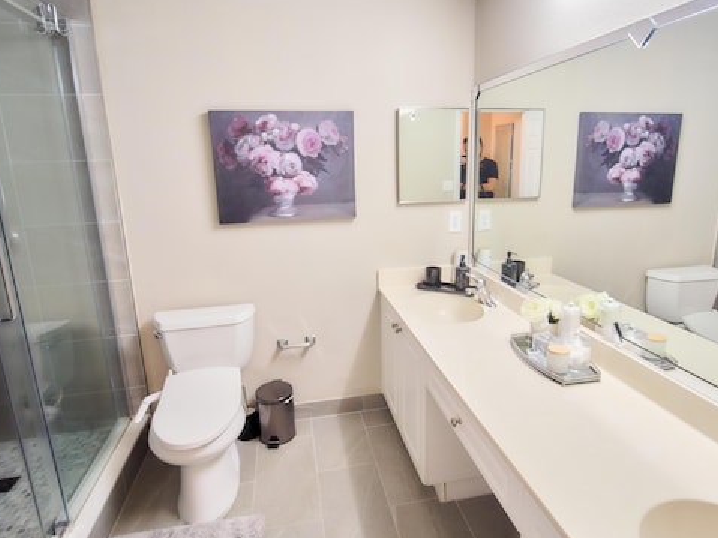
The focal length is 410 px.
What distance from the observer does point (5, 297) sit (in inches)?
64.4

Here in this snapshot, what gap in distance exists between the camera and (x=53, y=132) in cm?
196

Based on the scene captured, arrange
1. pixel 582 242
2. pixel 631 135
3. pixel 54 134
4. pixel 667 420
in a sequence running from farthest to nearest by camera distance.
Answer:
1. pixel 54 134
2. pixel 582 242
3. pixel 631 135
4. pixel 667 420

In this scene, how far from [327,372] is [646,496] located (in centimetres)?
184

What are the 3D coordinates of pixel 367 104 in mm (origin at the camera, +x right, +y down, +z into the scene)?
(54, -876, 2147)

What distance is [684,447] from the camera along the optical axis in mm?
998

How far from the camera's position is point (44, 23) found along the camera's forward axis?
1.85 meters

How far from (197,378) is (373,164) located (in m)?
1.42

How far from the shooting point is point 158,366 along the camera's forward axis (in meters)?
2.35

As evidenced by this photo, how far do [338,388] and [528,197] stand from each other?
156cm

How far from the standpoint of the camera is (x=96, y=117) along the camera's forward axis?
6.59 feet

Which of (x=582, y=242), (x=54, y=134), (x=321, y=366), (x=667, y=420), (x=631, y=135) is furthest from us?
(x=321, y=366)

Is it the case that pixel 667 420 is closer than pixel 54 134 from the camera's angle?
Yes

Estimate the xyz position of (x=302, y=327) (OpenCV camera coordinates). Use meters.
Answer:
(-0.32, 0.33, 2.41)

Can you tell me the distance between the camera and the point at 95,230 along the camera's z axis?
6.98 ft

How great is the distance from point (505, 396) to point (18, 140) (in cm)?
218

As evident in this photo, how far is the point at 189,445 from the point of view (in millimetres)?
1695

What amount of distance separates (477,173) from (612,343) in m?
1.22

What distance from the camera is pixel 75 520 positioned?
1715 mm

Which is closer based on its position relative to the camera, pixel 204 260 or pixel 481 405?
pixel 481 405

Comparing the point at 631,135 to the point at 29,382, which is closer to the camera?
the point at 631,135

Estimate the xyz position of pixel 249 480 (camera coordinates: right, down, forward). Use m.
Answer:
(-0.53, 1.03, 2.09)

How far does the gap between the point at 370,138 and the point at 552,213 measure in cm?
101
